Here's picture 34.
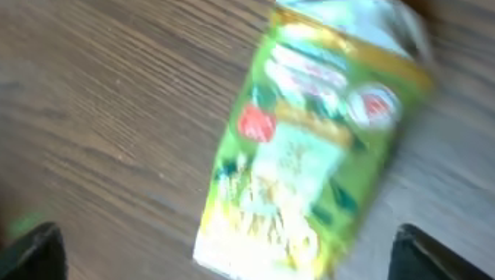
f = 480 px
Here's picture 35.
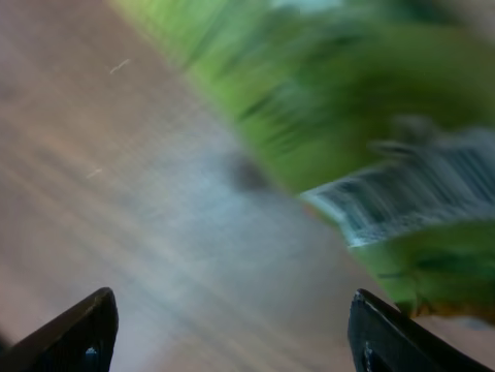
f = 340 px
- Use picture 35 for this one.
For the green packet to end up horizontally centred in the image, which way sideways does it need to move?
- Left.
